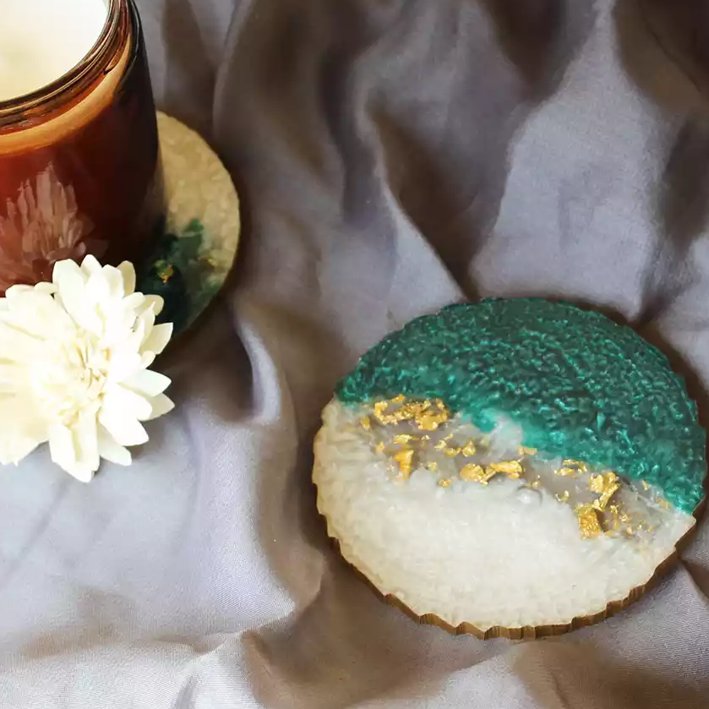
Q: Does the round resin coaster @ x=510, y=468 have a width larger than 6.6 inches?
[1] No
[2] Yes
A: [1]
